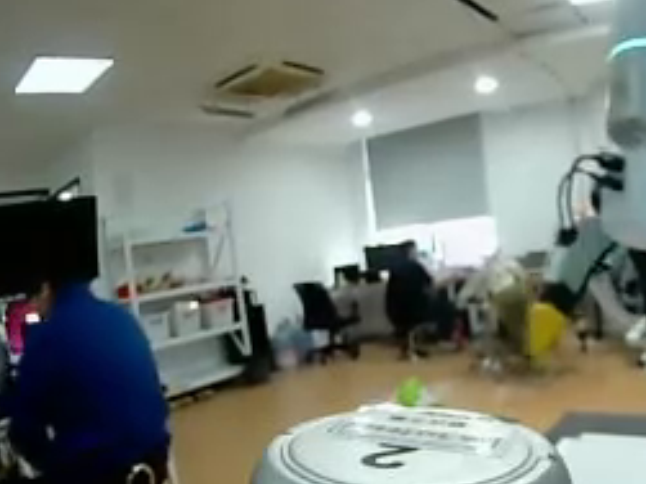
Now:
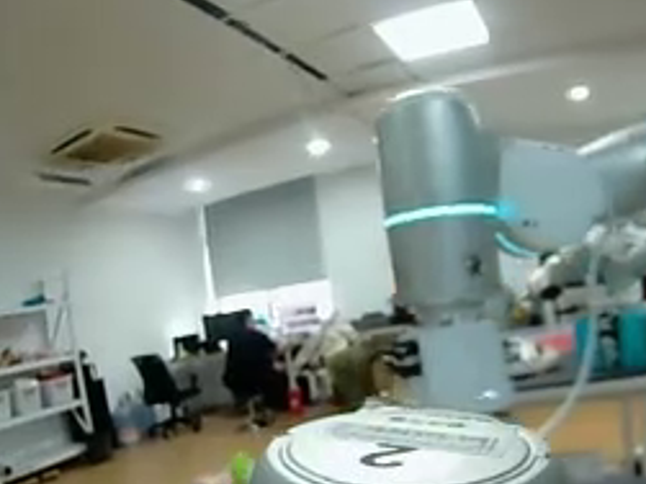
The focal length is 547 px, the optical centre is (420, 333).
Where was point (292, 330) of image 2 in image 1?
[455, 264]
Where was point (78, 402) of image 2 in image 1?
[237, 326]
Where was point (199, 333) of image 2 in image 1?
[360, 263]
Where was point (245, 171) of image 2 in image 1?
[411, 106]
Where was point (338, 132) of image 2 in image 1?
[506, 72]
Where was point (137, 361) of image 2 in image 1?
[298, 288]
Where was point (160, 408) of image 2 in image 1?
[319, 334]
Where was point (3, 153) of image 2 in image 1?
[166, 87]
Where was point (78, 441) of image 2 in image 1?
[235, 363]
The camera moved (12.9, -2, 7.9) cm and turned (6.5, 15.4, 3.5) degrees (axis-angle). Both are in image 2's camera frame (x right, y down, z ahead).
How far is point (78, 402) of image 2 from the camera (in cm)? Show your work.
In image 1: (237, 326)
Lens distortion: too large to triangulate
Depth ≈ 424.8 cm
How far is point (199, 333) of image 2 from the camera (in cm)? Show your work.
In image 1: (360, 263)
Lens distortion: too large to triangulate
Depth ≈ 579.5 cm
